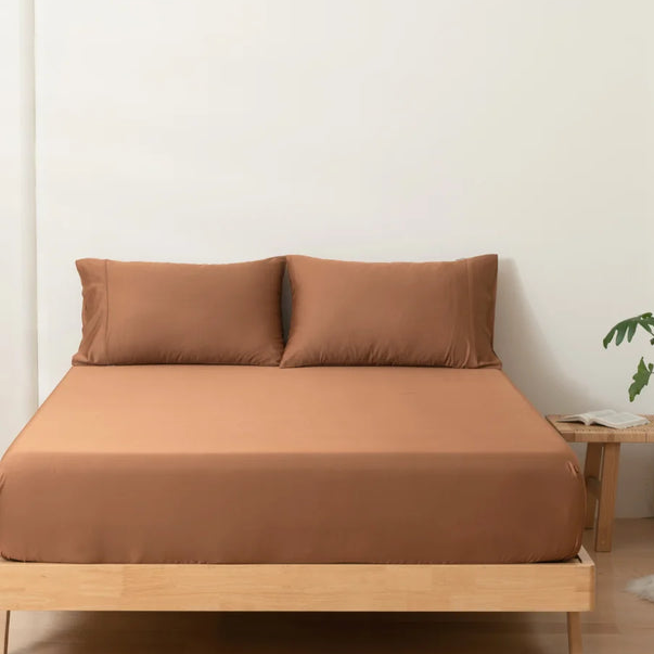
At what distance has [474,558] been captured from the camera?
288 cm

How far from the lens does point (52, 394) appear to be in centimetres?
350

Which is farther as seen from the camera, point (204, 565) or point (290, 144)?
point (290, 144)

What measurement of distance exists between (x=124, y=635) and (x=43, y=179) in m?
1.71

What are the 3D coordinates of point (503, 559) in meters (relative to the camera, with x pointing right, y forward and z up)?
(0.44, 2.88, -0.57)

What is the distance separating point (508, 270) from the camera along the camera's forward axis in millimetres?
4176

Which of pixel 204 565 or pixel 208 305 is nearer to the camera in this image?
pixel 204 565

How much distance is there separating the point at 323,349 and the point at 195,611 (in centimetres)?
110

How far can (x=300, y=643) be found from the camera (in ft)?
10.3

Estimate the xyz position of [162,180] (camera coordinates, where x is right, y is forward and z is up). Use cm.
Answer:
(-59, 413, 52)

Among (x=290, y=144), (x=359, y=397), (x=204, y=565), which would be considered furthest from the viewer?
(x=290, y=144)

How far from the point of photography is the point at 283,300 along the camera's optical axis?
4.17m

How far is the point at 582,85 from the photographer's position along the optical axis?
4081 mm

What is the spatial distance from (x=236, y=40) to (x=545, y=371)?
1612 mm

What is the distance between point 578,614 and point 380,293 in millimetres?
1338

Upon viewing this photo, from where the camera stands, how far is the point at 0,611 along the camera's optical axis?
9.55 ft

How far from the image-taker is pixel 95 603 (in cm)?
286

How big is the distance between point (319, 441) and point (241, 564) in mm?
362

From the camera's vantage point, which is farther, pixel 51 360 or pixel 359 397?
pixel 51 360

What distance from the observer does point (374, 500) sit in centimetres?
285

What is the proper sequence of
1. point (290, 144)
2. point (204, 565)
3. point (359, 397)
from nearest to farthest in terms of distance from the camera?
point (204, 565) < point (359, 397) < point (290, 144)

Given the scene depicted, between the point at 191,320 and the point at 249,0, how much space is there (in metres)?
1.14

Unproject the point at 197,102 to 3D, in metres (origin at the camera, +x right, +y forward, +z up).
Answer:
(-0.45, 4.08, 0.79)
